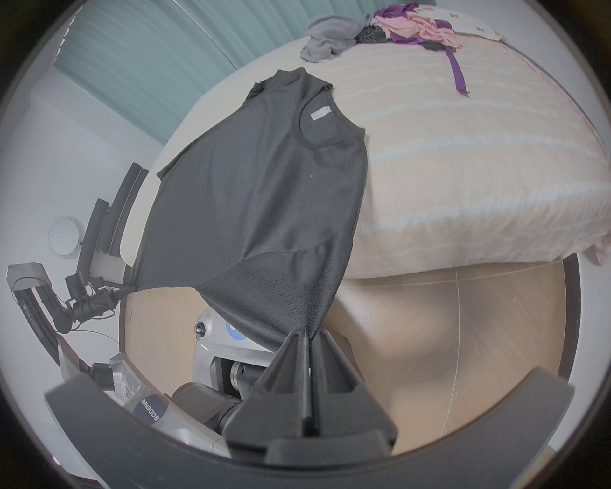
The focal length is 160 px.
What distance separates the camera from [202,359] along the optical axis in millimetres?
372

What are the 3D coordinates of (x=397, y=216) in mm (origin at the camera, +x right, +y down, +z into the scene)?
(92, -28, 150)

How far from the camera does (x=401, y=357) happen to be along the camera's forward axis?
390 mm

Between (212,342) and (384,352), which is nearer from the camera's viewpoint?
(212,342)

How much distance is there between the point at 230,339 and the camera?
0.344 metres

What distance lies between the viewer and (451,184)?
0.398 feet

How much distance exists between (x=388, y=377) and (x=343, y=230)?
21.05 inches

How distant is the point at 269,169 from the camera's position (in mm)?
193

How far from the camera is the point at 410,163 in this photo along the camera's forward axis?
137 mm

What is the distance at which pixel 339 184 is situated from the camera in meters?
0.158

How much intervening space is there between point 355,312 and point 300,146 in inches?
19.09

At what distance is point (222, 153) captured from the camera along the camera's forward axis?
27.0 centimetres

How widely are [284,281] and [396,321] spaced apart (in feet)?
1.527

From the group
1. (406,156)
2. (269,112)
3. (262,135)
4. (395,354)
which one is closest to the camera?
(406,156)

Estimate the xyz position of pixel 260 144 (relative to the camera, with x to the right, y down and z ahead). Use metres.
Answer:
(-0.069, -0.153, 0.224)

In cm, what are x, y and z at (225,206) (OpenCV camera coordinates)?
(-11.5, -5.5, 22.0)

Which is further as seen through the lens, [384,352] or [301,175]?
[384,352]

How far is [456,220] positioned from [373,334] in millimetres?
437

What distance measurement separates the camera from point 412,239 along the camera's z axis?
167 millimetres

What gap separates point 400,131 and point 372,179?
0.077 metres

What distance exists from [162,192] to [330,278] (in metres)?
0.553

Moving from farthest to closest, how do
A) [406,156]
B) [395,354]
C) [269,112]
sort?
[395,354] > [269,112] > [406,156]
